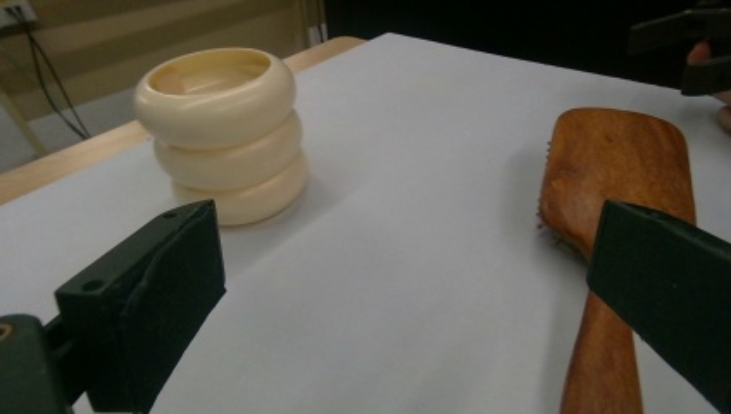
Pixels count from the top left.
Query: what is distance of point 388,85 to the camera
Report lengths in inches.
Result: 17.7 in.
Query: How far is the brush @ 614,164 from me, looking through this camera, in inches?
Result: 9.3 in.
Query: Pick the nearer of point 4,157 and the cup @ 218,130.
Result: The cup @ 218,130.
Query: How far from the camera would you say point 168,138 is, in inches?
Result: 9.0 in.
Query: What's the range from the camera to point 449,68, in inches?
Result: 18.8 in.
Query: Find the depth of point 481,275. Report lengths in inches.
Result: 9.2 in.
